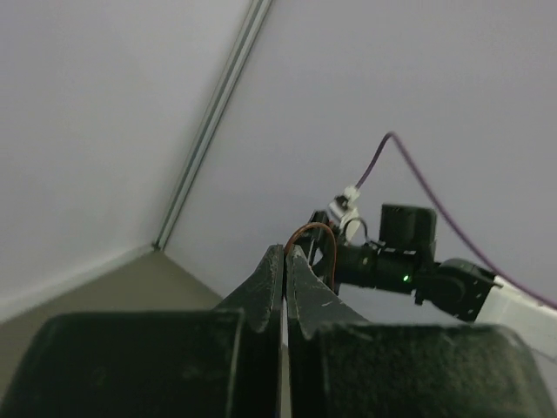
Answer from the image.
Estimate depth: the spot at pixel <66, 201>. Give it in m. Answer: about 0.536 m
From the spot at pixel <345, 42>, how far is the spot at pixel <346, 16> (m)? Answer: about 0.045 m
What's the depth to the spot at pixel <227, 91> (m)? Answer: about 0.716 m
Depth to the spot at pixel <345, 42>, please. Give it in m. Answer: about 0.633 m
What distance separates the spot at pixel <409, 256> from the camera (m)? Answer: about 0.445 m
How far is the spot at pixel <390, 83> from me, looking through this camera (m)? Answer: about 0.620 m
